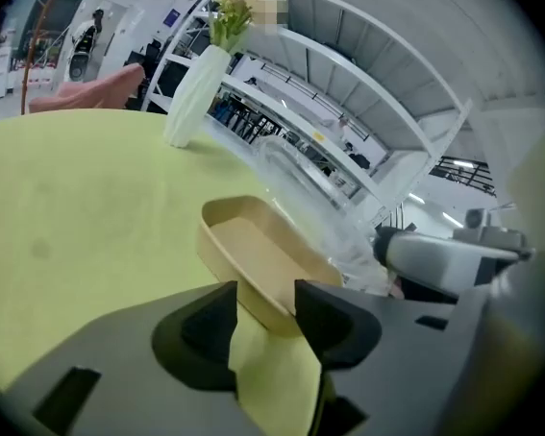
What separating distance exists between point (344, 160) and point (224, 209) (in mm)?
744

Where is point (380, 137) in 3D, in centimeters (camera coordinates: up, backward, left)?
(66.7, -99.3, -92.8)

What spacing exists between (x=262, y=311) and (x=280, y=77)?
6719 millimetres

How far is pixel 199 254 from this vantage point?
5.15 inches

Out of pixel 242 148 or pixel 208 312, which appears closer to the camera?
pixel 208 312

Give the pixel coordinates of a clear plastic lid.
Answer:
(316, 197)

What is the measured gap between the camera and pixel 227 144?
94.2 centimetres

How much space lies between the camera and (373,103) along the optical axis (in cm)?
64.3

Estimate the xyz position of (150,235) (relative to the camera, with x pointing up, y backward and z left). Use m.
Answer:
(-0.018, -0.111, 0.115)

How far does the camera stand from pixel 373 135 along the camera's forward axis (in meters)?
1.034

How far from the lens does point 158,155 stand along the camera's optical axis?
192mm

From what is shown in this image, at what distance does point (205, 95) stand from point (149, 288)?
0.970 feet

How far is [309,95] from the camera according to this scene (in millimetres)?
4321

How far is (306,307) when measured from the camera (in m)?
0.080

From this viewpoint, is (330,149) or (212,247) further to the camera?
(330,149)

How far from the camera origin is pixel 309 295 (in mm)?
78

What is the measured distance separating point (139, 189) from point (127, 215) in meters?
0.045

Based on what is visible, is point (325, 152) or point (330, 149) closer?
point (330, 149)
